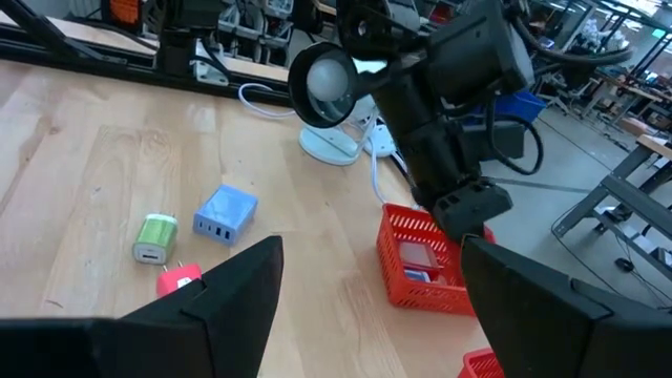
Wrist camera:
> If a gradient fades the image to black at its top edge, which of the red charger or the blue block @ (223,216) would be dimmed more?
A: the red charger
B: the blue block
B
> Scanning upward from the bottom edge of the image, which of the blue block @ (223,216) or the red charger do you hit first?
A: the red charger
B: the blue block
A
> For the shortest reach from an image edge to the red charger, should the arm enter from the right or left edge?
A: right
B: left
B
